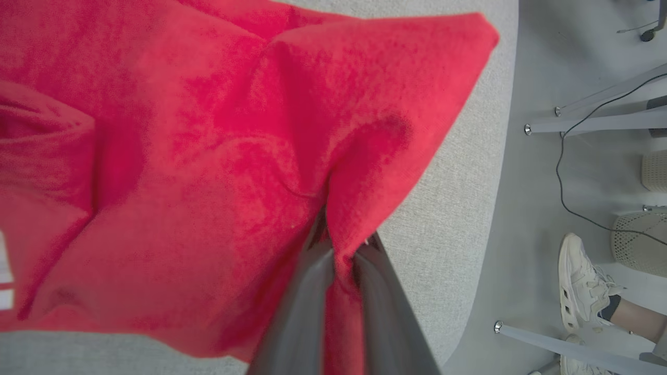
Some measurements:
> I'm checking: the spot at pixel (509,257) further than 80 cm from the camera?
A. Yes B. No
A.
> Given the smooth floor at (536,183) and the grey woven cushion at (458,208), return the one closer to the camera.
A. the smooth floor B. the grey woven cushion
B.
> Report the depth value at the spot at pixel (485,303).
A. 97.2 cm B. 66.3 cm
A.
